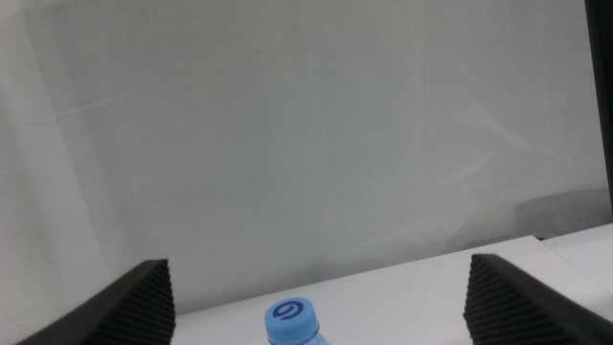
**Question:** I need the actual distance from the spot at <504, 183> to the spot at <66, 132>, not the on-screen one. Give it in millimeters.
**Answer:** About 596 mm, straight-line.

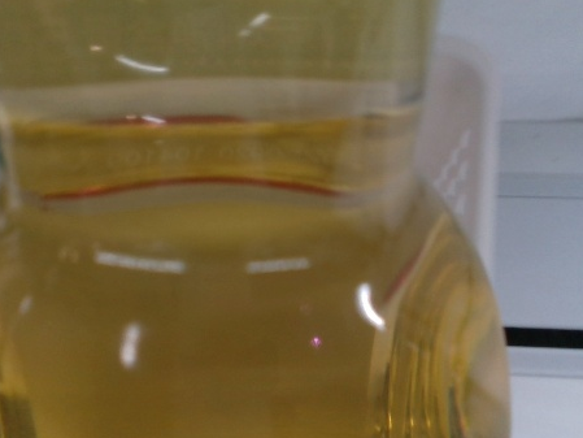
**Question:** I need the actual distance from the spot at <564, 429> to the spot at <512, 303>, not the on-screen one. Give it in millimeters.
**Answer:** About 68 mm, straight-line.

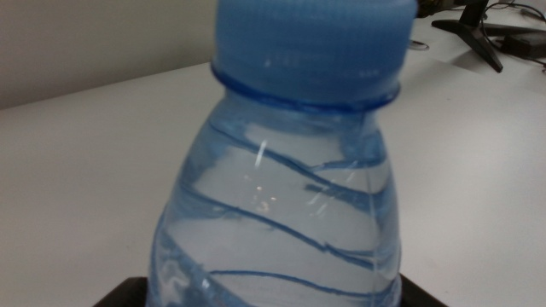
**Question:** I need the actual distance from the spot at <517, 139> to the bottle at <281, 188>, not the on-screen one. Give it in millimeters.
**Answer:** About 271 mm, straight-line.

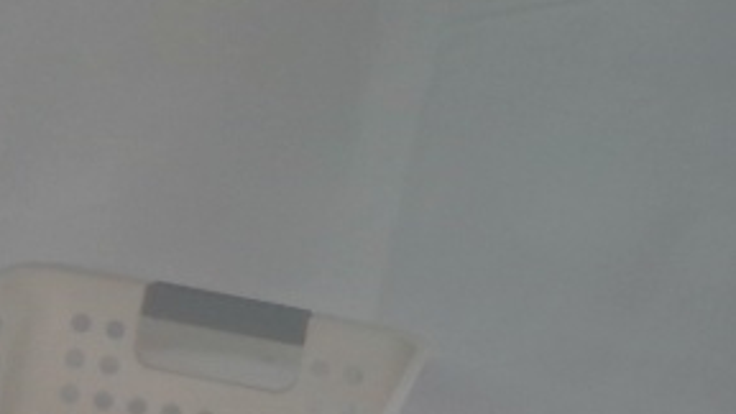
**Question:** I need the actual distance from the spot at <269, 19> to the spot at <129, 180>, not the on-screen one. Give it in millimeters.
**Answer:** About 97 mm, straight-line.

